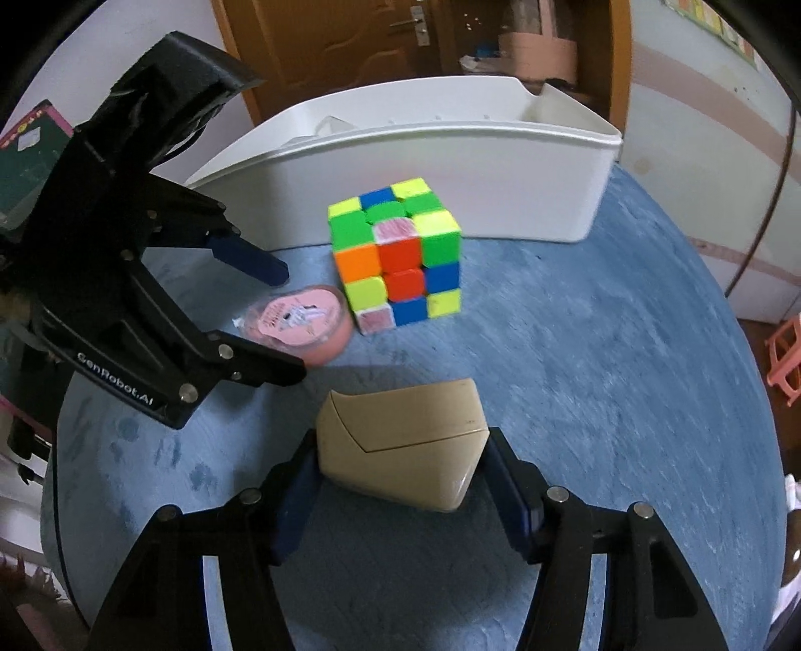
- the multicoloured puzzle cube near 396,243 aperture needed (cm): 5.3
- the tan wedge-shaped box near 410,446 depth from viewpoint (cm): 9.3
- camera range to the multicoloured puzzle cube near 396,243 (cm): 11.9
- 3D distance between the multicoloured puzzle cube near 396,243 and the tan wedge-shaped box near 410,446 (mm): 78
